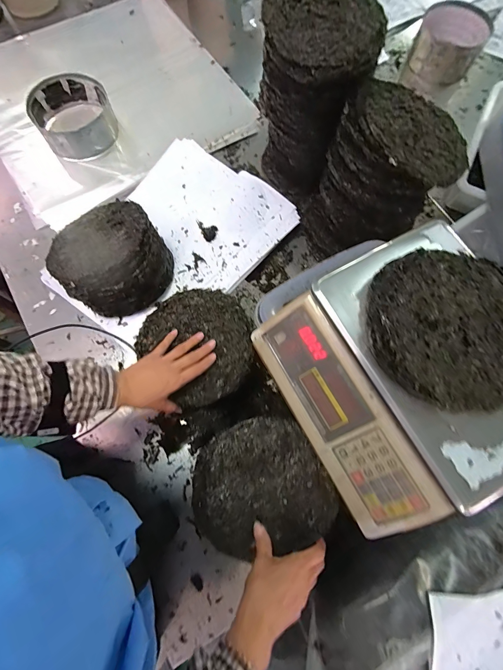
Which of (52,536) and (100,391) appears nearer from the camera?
(52,536)

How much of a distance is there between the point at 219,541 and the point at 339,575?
200 millimetres

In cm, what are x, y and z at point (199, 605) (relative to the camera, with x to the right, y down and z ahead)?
(-9.1, 47.2, 55.7)

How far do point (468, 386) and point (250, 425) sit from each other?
296 millimetres

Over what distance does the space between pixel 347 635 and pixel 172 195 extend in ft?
2.873

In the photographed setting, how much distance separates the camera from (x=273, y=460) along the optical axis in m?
0.494

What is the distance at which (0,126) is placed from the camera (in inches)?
31.41

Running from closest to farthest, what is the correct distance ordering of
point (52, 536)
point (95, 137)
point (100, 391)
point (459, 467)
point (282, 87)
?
1. point (52, 536)
2. point (459, 467)
3. point (100, 391)
4. point (282, 87)
5. point (95, 137)

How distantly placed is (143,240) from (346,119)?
0.400m

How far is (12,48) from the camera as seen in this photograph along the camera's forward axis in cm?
87.6

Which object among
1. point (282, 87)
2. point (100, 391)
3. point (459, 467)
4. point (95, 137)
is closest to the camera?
point (459, 467)

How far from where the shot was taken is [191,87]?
2.818ft

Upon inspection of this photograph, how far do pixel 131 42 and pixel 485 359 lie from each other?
1.144 m

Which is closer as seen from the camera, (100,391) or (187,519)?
(100,391)

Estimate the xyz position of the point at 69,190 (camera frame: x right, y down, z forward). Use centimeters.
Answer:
(-44.6, -35.5, 78.2)

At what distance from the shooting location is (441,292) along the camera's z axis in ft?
1.308

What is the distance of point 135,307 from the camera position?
620 mm

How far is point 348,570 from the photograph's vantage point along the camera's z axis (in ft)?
1.639

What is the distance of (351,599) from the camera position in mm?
466

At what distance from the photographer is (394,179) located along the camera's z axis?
0.538 metres

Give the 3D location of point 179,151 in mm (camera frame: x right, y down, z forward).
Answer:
(-180, -457, 794)

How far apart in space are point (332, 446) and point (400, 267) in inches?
10.14

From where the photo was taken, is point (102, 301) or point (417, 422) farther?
point (102, 301)
